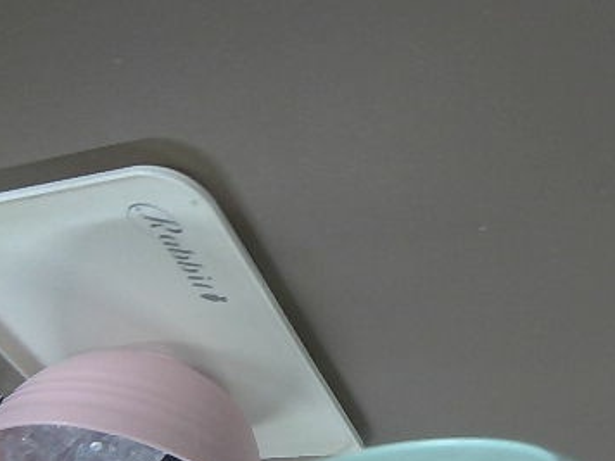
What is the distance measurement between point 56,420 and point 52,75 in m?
0.21

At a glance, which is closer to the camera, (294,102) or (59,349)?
(294,102)

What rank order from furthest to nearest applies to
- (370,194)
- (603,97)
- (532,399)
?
(532,399) → (370,194) → (603,97)

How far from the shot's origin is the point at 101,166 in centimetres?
48.2

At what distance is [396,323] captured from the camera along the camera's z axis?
51.3cm

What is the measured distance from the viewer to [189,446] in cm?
50.0

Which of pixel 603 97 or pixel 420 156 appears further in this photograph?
pixel 420 156

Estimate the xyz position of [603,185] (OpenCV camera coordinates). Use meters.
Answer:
(0.152, -0.023, 0.402)

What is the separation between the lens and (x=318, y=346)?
547mm

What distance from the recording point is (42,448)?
556 millimetres

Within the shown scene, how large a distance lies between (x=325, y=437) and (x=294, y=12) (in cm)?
35.0

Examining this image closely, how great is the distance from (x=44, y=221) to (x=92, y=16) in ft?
0.52

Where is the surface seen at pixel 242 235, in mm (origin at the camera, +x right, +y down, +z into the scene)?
(-39, 3, 491)

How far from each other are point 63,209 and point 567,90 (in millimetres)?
307

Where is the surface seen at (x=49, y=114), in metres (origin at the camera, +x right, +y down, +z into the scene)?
(-0.142, -0.064, 0.465)

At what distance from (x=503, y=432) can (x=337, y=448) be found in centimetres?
13.2

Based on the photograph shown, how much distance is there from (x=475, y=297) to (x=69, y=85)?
0.26 meters

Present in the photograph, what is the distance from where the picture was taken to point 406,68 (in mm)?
386

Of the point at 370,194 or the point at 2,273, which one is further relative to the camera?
the point at 2,273

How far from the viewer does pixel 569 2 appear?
1.127 feet

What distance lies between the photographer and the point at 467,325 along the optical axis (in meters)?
0.50

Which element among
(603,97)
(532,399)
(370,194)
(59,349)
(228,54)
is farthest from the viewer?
(59,349)

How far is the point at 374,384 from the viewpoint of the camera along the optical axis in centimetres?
56.3
